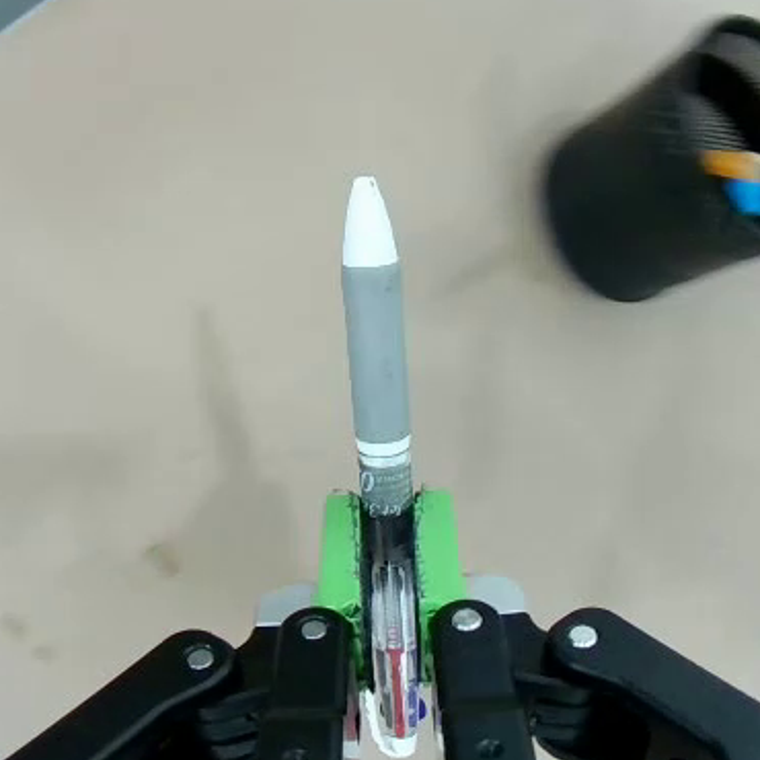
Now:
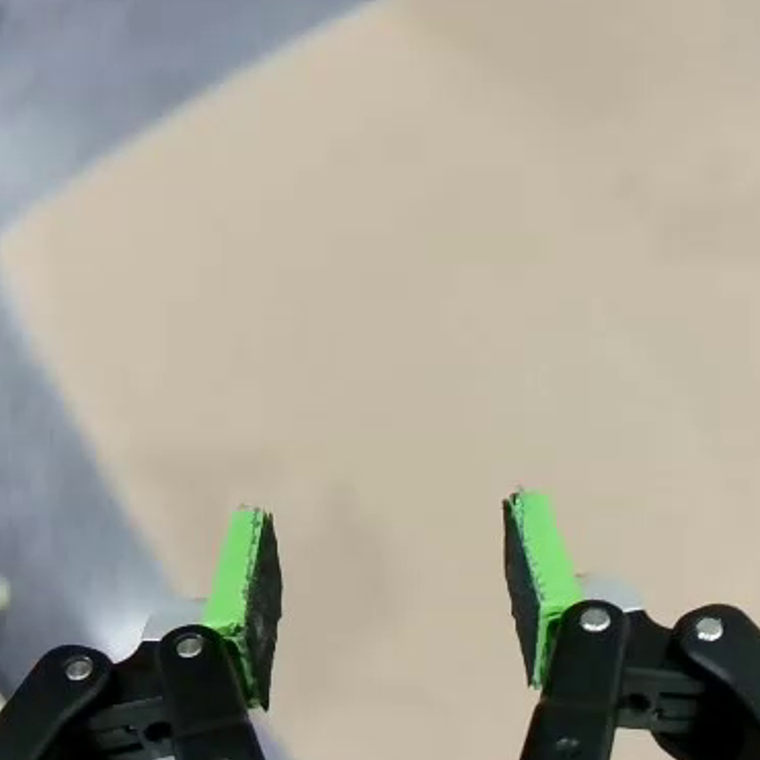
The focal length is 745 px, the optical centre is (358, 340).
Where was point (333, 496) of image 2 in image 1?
out of view
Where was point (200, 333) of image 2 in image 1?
out of view
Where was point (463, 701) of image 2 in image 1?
out of view
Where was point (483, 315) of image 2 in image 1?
out of view
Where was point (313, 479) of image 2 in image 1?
out of view
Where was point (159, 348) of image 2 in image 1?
out of view
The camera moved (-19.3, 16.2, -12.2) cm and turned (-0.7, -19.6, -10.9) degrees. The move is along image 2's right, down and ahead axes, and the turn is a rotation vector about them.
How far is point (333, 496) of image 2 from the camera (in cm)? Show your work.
In image 1: out of view, so can't triangulate
Depth ≈ 36.8 cm
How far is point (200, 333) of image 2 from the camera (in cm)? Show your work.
In image 1: out of view, so can't triangulate
Depth ≈ 38.2 cm
